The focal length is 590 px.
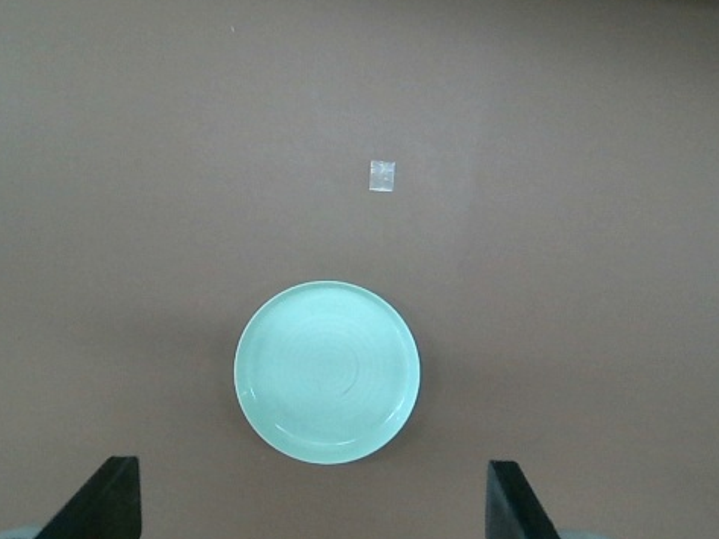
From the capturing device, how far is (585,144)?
58.8cm

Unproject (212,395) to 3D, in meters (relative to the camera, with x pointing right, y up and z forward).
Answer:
(-0.151, -0.129, 0.606)

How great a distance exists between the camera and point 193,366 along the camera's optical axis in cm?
60.4

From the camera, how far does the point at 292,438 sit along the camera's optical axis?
60.5cm

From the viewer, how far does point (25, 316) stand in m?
0.60

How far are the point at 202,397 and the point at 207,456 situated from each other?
0.06m

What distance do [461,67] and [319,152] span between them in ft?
0.54

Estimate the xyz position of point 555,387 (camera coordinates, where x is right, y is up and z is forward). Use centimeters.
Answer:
(20.0, -12.1, 60.6)

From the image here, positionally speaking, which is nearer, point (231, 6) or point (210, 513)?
point (231, 6)

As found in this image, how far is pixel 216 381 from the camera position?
60.5 centimetres

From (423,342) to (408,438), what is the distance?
10.0 cm

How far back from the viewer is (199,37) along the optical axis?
57.8 cm

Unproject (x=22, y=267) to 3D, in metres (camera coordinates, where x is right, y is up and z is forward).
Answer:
(-0.345, 0.002, 0.595)

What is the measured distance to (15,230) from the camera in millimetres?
592

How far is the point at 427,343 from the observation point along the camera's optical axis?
603mm

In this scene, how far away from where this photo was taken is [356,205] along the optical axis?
1.943 ft

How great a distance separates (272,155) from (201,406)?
0.27 meters

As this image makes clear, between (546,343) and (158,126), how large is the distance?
1.475 feet

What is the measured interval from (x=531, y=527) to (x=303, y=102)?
0.52m
